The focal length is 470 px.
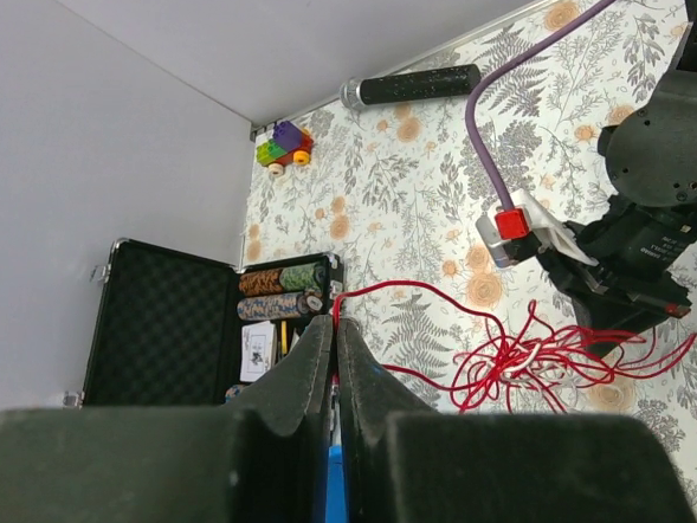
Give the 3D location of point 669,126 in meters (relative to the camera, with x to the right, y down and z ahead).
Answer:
(0.169, -0.071, 0.247)

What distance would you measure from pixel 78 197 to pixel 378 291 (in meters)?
0.464

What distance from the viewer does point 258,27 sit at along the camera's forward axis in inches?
28.87

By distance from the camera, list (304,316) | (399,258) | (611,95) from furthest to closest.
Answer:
(304,316)
(399,258)
(611,95)

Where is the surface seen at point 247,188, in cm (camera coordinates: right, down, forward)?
(-20.4, -14.7, 94.4)

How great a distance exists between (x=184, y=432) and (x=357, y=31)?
2.607 feet

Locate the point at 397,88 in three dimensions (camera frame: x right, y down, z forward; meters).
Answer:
(0.072, -0.258, 0.699)

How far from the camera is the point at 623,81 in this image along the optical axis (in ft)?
1.742

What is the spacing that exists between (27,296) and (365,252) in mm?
467

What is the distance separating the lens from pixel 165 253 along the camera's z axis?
0.735 m

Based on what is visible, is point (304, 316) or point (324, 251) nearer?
point (304, 316)

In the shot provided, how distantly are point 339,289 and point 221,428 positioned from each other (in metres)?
0.645

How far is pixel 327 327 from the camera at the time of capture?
13.4 centimetres

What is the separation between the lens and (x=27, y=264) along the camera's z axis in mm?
614

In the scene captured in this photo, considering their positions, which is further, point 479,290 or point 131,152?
point 131,152

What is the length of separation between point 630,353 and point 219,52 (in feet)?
2.438

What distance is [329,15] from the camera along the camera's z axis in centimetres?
70.8

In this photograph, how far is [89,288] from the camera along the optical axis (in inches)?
26.50

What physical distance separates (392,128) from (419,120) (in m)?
0.048

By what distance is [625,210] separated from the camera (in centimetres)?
32.2

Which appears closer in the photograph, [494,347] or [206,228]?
[494,347]

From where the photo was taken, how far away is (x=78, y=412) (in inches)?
1.32

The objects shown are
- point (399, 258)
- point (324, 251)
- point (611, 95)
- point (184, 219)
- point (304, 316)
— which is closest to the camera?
point (611, 95)
